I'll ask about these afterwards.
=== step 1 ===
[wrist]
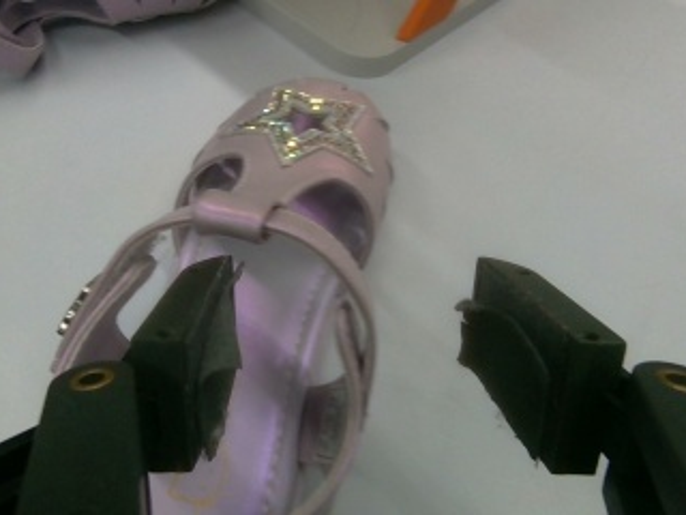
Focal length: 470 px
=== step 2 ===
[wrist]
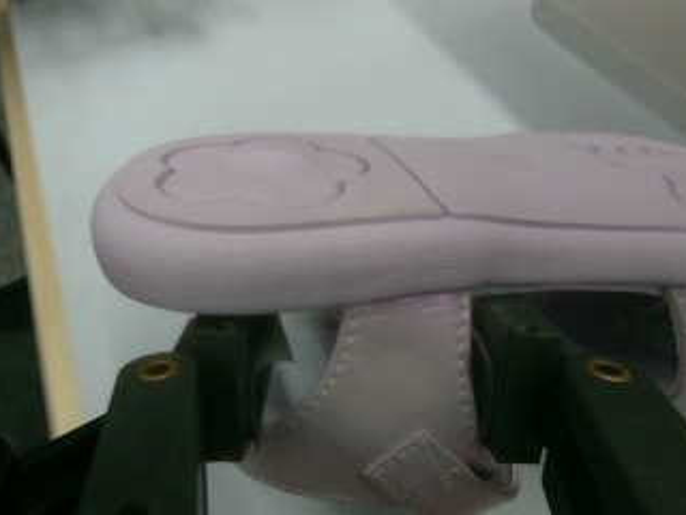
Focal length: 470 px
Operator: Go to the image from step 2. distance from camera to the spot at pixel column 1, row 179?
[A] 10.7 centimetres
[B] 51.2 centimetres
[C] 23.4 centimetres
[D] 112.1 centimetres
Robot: [D] 112.1 centimetres
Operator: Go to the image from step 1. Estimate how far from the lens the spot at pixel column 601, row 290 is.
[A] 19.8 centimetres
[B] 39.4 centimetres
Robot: [A] 19.8 centimetres
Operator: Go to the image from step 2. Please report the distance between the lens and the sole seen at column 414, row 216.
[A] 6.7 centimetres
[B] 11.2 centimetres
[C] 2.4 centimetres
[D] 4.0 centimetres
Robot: [A] 6.7 centimetres
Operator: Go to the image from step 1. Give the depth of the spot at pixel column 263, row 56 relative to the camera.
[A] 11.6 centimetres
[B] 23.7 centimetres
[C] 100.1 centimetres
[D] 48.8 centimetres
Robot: [B] 23.7 centimetres
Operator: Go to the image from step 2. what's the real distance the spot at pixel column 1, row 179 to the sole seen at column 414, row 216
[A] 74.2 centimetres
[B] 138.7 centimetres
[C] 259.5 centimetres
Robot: [B] 138.7 centimetres
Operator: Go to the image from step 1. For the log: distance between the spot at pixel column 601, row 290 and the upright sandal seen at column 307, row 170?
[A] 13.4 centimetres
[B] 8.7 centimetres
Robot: [A] 13.4 centimetres
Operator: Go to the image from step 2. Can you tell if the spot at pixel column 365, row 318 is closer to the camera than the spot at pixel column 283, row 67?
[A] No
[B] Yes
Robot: [B] Yes
